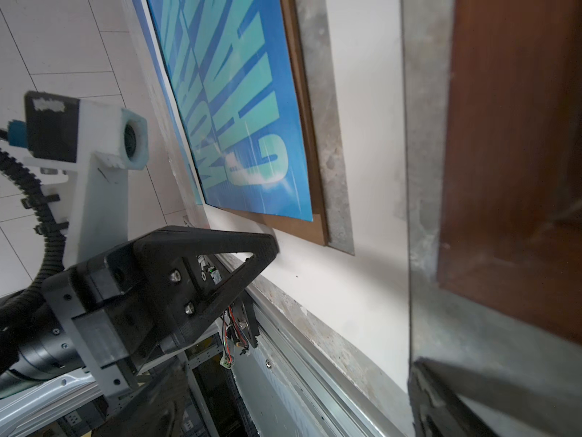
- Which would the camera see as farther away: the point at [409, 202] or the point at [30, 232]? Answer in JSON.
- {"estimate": "point at [30, 232]"}
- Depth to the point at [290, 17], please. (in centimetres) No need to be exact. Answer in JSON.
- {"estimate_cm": 9}
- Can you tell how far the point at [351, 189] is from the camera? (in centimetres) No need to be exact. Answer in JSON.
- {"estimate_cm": 9}
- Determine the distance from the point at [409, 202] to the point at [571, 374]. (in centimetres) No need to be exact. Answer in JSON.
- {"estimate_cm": 5}
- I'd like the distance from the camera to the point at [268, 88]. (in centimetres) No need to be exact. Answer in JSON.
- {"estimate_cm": 12}
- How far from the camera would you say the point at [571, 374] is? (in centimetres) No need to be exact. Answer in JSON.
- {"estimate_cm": 5}
